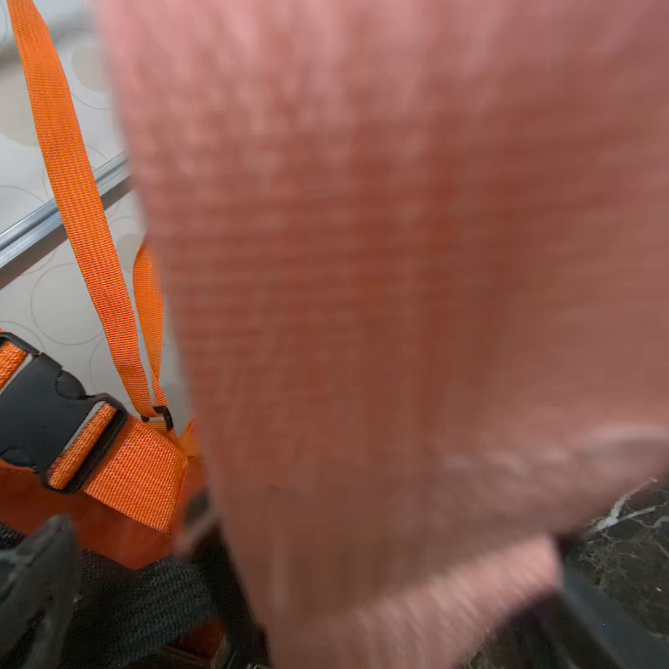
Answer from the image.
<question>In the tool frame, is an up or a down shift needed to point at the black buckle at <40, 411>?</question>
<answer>down</answer>
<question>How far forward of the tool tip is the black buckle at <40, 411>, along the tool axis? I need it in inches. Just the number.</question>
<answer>3.1</answer>
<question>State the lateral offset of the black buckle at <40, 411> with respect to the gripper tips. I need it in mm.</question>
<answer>left 106</answer>
